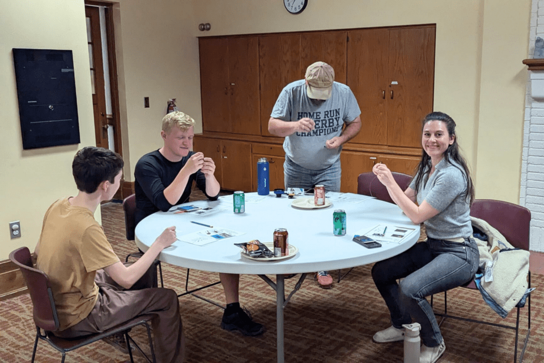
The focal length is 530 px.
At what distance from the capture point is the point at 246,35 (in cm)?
638

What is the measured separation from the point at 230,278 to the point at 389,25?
3395 millimetres

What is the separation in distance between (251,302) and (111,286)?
4.02 feet

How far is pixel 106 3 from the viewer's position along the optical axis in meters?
6.06

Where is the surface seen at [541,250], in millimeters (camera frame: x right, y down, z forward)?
(2298, 592, 4516)

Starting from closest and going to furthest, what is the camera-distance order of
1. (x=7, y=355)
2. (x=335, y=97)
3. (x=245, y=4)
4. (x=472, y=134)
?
(x=7, y=355) < (x=335, y=97) < (x=472, y=134) < (x=245, y=4)

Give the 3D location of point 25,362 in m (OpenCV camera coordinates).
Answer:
(-1.31, 0.96, 2.81)

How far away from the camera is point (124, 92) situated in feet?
20.5

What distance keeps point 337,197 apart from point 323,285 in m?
0.79

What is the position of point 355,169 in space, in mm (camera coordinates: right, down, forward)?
(889, -131, 5672)

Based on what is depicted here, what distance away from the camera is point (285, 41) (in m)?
6.05

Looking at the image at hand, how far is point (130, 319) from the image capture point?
2270 millimetres

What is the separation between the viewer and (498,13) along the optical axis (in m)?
4.48

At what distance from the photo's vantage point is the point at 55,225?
213 centimetres

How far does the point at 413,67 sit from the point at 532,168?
1.49 metres

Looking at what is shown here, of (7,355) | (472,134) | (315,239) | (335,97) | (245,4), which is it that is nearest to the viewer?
(315,239)

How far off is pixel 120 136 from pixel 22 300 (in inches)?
121

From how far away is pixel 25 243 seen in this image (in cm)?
381

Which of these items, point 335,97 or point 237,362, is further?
point 335,97

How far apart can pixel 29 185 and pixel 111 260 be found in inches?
79.8

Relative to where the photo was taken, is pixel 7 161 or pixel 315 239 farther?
pixel 7 161

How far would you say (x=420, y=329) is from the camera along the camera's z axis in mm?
2543

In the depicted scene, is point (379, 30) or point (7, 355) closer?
point (7, 355)
